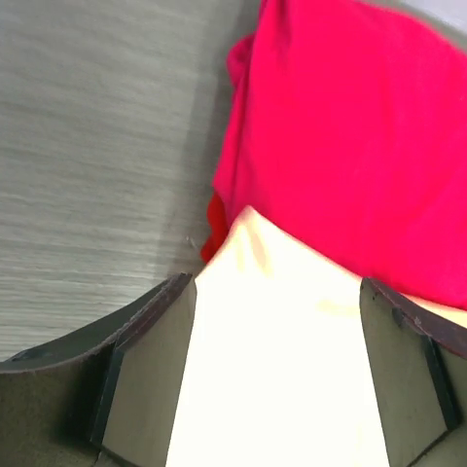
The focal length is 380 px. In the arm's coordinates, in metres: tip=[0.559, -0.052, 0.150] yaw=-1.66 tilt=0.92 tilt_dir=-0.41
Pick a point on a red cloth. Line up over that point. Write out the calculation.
Red cloth: pixel (379, 143)
Spot straight below the gripper: (220, 262)
Gap right in the image ≈ 0.115 m
Gap up in the image ≈ 0.081 m
Image right, in the arm's axes = (cos(yaw), sin(yaw)) = (cos(-1.66), sin(-1.66)) = (-0.089, -0.996)
Image up, in the arm's axes = (-sin(yaw), cos(yaw)) = (0.996, -0.089)
Move = gap right × image right + gap up × image up = 0.115 × (-0.089, -0.996) + 0.081 × (0.996, -0.089) = (0.070, -0.122) m
New position = tip + move = (0.559, -0.052) + (0.070, -0.122) = (0.629, -0.174) m
Distance to move = √(0.070² + (-0.122)²) = 0.141 m
Lined up to begin with (within 0.02 m)? 0.141 ≥ 0.02, so no
